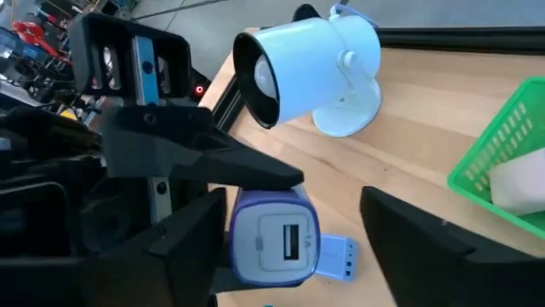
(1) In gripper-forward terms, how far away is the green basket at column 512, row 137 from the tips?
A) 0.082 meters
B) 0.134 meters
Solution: B
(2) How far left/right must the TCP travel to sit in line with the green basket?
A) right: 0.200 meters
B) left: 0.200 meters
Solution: A
